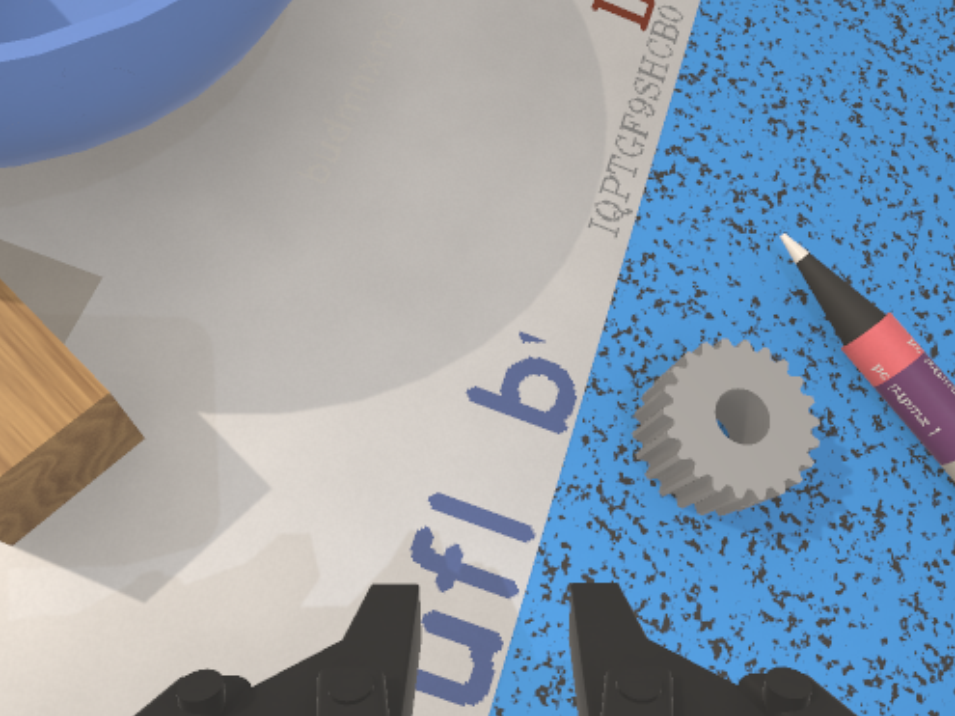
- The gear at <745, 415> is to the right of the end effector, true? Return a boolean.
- true
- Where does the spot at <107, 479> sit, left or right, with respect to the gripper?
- left
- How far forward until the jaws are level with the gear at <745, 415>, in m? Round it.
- 0.08 meters
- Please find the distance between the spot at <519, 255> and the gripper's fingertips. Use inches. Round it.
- 4 inches
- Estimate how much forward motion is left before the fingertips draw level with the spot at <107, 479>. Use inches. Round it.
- 2 inches
